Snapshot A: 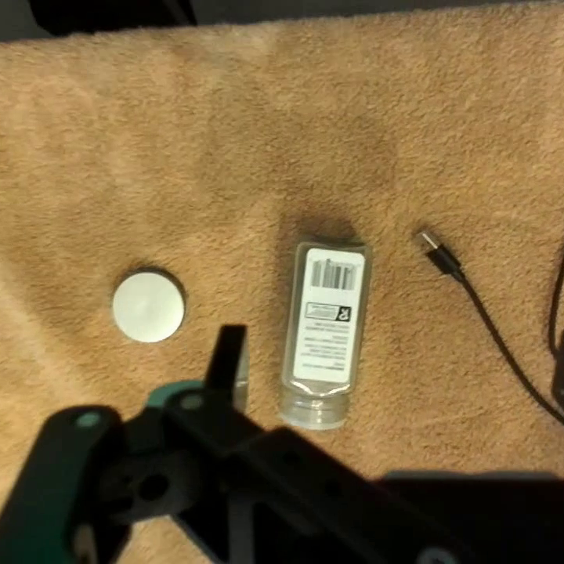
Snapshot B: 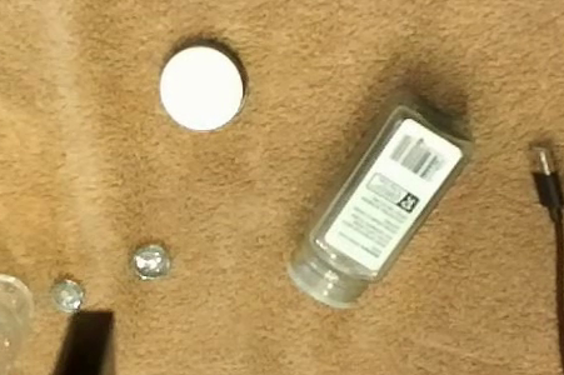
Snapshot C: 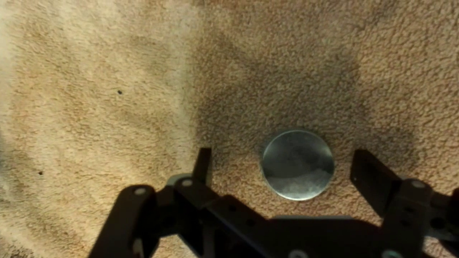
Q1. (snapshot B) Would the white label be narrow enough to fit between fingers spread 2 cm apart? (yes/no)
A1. no

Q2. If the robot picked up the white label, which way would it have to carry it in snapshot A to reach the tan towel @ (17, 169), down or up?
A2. up

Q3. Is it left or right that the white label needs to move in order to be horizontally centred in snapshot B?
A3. left

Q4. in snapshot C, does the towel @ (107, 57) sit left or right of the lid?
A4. left

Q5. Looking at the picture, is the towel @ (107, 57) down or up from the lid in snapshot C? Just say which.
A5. up

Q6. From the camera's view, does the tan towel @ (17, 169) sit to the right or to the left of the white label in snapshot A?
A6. left

